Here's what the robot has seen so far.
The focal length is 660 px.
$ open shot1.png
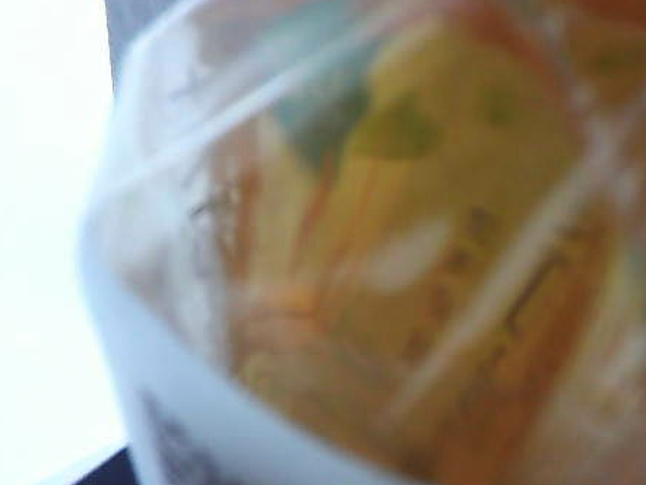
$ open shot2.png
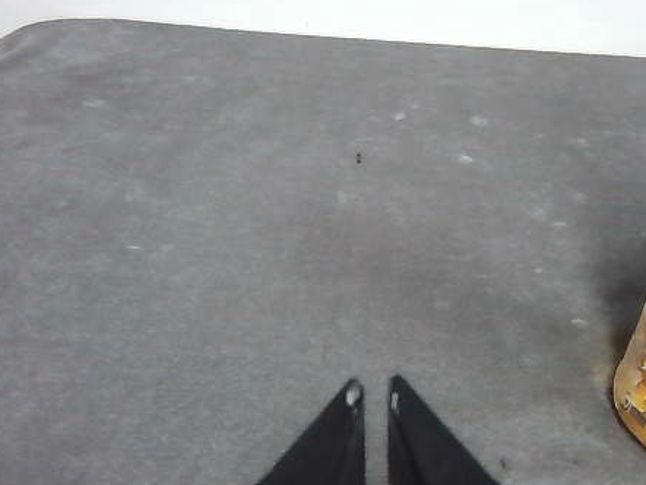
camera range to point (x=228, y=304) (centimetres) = 33.4
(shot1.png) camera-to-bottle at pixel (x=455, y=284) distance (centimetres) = 22.5
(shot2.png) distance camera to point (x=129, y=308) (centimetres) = 33.1
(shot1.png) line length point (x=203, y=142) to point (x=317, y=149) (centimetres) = 4.1
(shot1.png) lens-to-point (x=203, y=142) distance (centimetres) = 24.4
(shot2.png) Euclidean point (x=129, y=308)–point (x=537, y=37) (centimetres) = 53.5
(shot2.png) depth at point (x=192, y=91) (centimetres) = 56.8
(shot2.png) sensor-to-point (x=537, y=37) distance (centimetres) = 68.2
